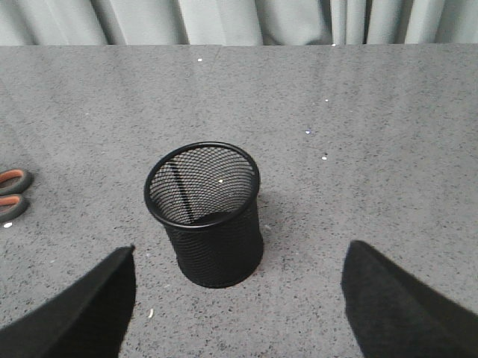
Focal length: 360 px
the scissors sideways correction:
0.248 meters to the left
the scissors ahead of fingertips along the gripper's pointing direction:
0.273 meters
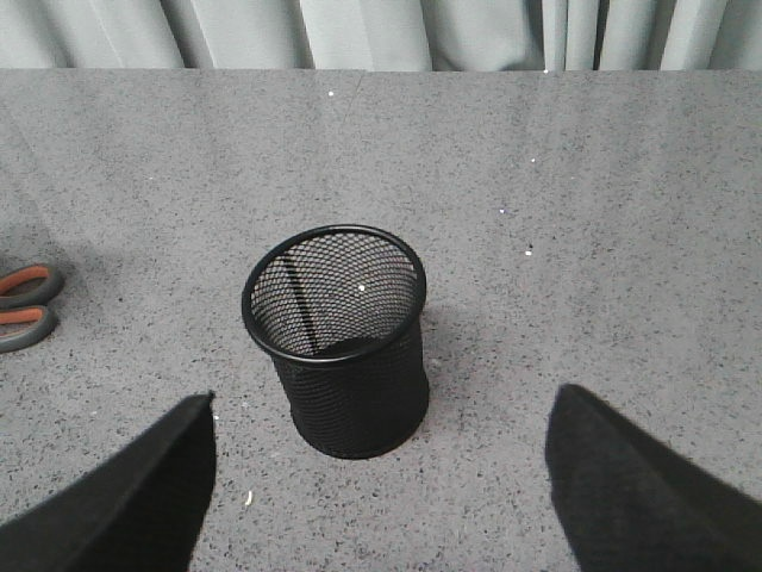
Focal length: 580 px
the scissors sideways correction:
0.255 meters to the left
the scissors ahead of fingertips along the gripper's pointing direction:
0.285 meters
